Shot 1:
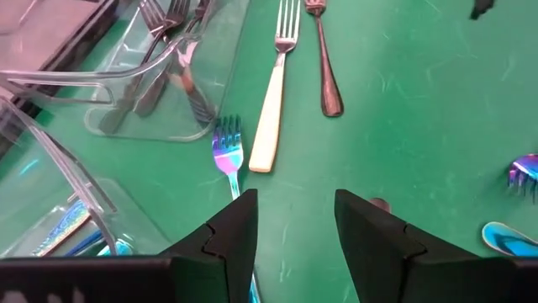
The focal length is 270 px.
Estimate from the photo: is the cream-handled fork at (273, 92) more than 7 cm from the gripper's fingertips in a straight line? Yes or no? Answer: Yes
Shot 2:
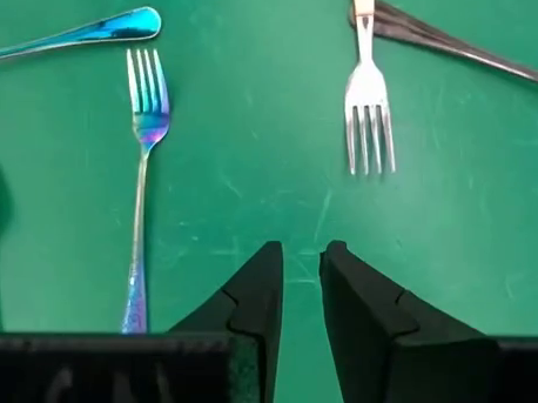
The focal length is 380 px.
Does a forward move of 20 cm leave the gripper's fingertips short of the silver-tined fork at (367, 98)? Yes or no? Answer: No
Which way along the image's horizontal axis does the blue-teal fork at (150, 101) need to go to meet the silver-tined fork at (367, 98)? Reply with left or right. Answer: right
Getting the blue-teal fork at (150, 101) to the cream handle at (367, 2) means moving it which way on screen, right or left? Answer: right
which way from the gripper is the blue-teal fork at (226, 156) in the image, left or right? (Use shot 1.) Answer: left
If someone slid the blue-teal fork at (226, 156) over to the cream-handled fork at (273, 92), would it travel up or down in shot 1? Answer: up
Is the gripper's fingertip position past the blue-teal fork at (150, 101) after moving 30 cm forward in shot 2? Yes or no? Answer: Yes
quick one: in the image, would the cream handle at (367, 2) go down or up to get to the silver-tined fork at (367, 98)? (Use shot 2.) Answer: down
